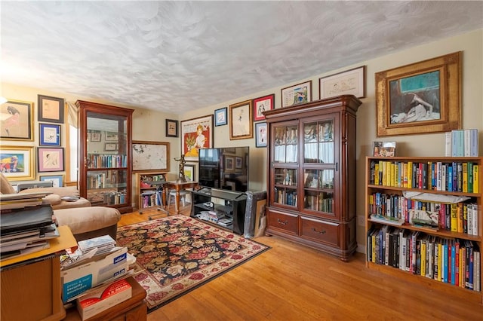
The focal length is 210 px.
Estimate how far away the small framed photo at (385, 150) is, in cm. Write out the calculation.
Edges: (373, 149), (395, 149)
Actual size: about 22.9 cm
Size in the image = 395 - 373 = 22 px
Depth = focal length * actual size / size in the image = 210 * 22.9 / 22 = 218.6 cm
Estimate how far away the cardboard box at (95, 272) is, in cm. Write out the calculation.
Edges: (62, 287), (128, 254)
Actual size: about 29.4 cm
Size in the image = sqrt((128 - 62)^2 + (287 - 254)^2) = 74 px
Depth = focal length * actual size / size in the image = 210 * 29.4 / 74 = 83.4 cm
